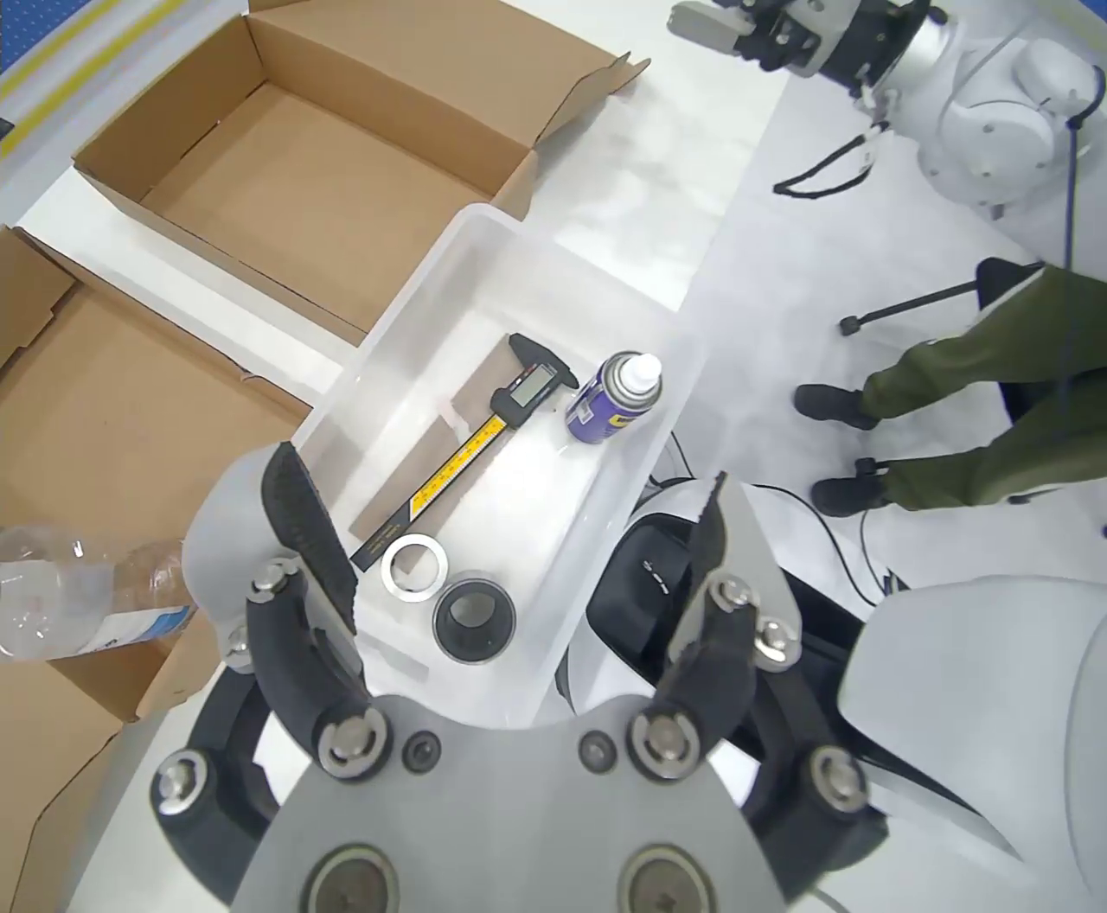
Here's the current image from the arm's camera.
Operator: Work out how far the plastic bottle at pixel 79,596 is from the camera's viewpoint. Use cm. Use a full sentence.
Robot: From the viewpoint of this photo, the plastic bottle at pixel 79,596 is 18.4 cm away.
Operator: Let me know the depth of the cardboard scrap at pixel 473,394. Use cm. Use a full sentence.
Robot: In this image, the depth of the cardboard scrap at pixel 473,394 is roughly 35.6 cm.
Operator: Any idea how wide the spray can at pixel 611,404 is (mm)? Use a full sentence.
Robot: The span of the spray can at pixel 611,404 from edge to edge is 40 mm.
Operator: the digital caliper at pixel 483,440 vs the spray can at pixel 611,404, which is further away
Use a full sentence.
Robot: Depth comparison of the digital caliper at pixel 483,440 and the spray can at pixel 611,404: the farther is the digital caliper.
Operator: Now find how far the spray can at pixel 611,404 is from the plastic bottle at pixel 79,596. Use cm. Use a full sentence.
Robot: The segment joining the plastic bottle at pixel 79,596 and the spray can at pixel 611,404 has a length of 30.4 cm.
